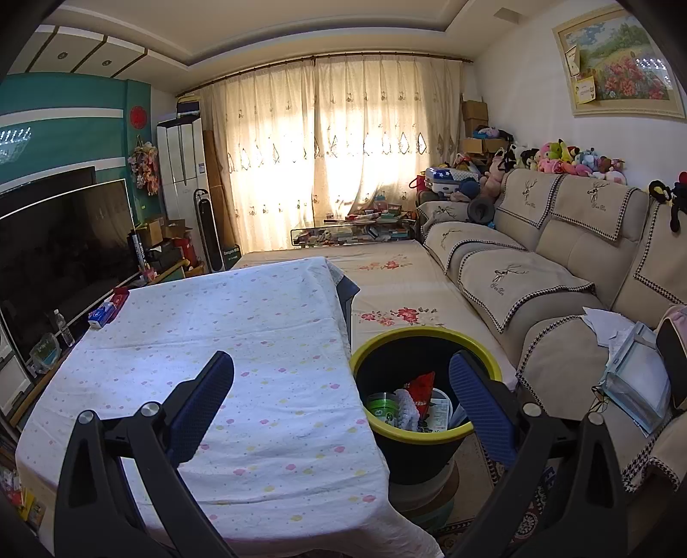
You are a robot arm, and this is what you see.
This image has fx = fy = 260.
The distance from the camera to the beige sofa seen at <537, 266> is 99.7 cm.
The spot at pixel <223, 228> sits 270.5 cm from the camera.
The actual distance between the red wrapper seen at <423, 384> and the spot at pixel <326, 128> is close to 276.9 cm.
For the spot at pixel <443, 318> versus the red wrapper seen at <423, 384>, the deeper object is the spot at pixel <443, 318>.
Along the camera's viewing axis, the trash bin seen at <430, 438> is 24.7 cm out.
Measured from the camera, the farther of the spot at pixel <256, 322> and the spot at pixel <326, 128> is the spot at pixel <326, 128>.
